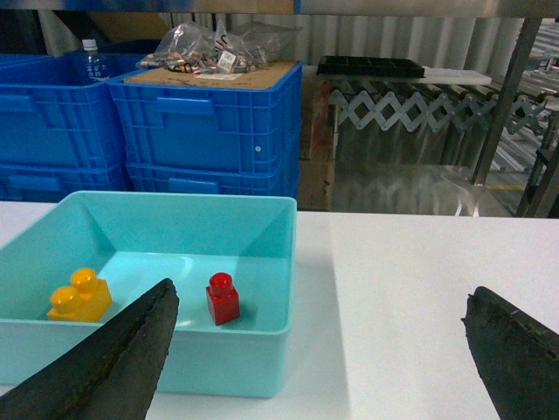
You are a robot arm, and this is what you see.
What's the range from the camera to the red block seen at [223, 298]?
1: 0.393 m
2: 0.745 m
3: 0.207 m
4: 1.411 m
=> 1
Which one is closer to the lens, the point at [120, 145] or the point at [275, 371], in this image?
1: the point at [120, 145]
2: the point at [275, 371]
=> 2
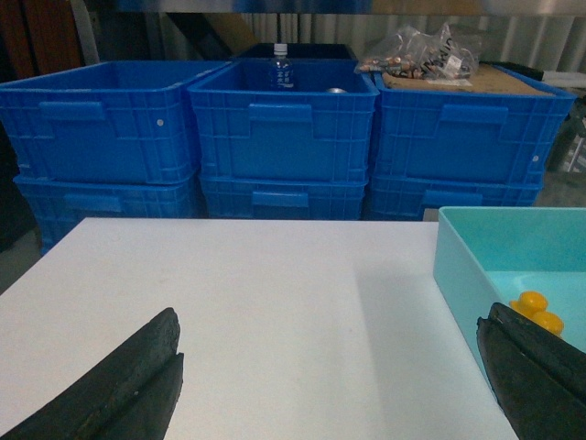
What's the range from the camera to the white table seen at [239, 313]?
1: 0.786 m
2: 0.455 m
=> 2
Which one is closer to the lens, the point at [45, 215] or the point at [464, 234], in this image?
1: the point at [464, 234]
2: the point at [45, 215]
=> 1
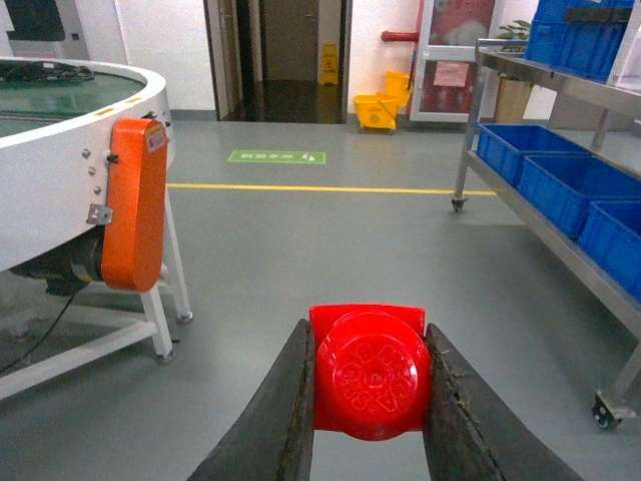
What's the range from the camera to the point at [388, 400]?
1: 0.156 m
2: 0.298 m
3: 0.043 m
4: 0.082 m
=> 4
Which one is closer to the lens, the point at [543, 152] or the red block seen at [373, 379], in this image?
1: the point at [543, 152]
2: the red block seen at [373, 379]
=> 2
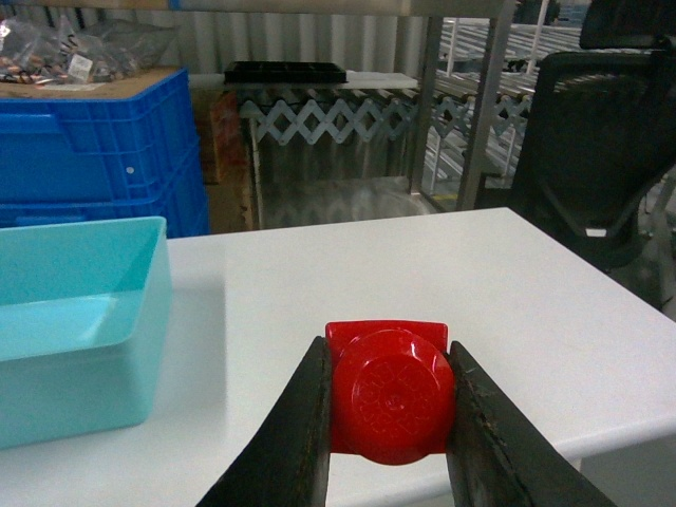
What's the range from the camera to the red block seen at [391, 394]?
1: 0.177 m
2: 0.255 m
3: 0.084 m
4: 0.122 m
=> 3
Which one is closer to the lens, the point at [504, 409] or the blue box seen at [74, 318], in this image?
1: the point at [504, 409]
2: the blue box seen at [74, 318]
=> 1
